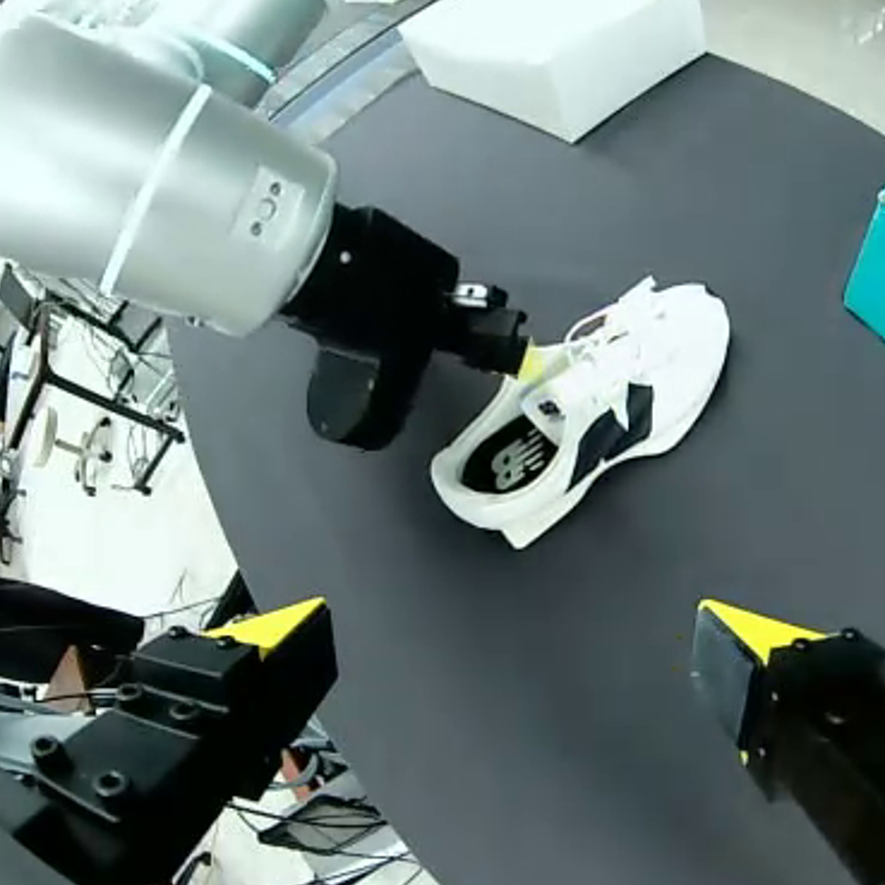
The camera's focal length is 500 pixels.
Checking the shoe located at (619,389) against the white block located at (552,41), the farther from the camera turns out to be the white block.
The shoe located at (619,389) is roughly 11cm across.
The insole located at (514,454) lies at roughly 42cm from the camera.
